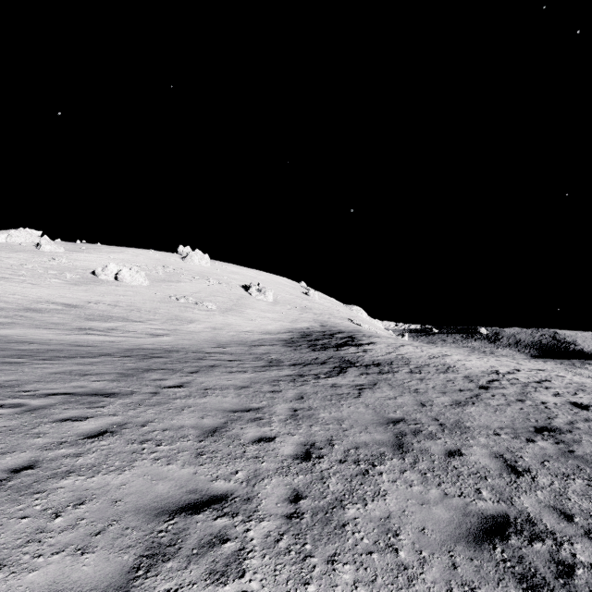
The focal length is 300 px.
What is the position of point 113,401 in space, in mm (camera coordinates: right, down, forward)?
(-4762, 2760, 7715)

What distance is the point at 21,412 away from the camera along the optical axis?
6.41 m

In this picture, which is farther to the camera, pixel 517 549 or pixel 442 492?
pixel 442 492

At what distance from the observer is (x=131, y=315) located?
1191 inches

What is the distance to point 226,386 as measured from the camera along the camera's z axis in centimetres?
1050

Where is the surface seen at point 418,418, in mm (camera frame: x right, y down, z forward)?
(3565, 3565, 8609)

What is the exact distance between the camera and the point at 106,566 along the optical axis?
9.84ft

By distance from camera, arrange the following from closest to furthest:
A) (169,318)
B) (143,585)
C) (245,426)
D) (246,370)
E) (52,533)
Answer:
1. (143,585)
2. (52,533)
3. (245,426)
4. (246,370)
5. (169,318)

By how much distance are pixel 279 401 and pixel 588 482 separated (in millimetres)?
7084

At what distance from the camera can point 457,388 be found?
12.7 metres

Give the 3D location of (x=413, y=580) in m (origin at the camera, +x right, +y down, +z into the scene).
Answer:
(1.27, 3.07, 3.19)

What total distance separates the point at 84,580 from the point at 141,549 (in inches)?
20.9

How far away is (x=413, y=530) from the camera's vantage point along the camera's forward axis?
396cm

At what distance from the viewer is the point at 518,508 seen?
182 inches

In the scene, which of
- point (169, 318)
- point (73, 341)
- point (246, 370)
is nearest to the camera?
point (246, 370)

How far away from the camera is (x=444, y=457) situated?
6195 mm

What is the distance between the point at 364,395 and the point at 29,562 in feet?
30.9

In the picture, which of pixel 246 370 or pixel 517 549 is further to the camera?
pixel 246 370

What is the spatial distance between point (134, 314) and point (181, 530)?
3133 centimetres

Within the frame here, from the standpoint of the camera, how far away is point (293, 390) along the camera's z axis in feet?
35.5

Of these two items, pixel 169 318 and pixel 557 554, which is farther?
pixel 169 318

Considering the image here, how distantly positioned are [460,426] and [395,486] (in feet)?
14.0

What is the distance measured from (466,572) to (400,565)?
738 mm
